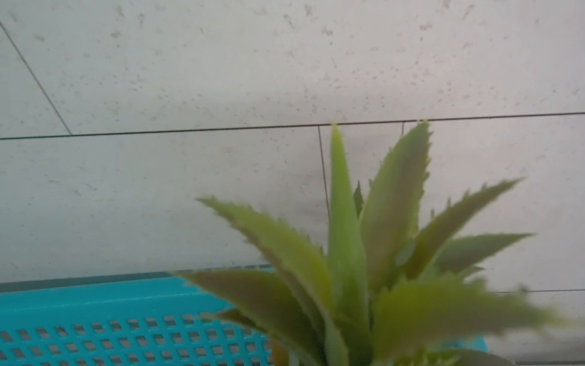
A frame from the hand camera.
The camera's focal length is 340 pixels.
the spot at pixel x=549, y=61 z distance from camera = 0.121 m
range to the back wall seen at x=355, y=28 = 0.131 m
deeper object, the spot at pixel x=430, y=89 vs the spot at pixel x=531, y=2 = the spot at pixel x=430, y=89
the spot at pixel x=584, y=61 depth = 0.118 m
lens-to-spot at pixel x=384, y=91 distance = 0.144 m
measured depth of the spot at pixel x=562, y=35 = 0.114 m
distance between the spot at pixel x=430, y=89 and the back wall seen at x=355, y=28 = 0.040 m
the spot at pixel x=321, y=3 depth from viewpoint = 0.129 m
